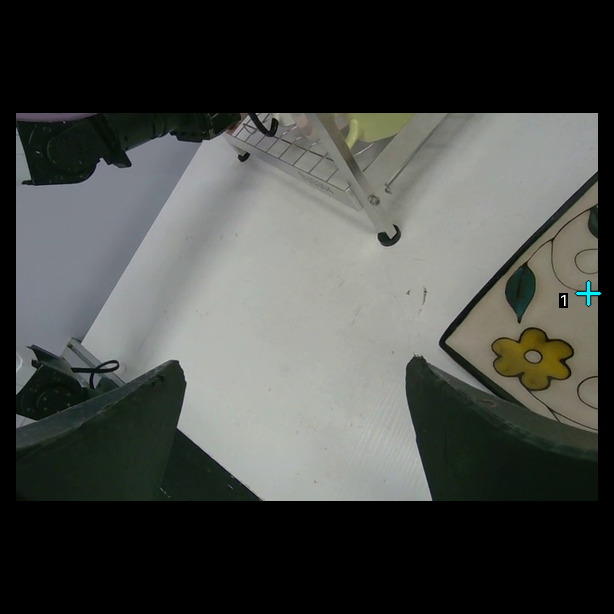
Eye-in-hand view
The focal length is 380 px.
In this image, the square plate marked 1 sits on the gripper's right.
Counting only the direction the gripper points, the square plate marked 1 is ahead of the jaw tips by 10 centimeters.
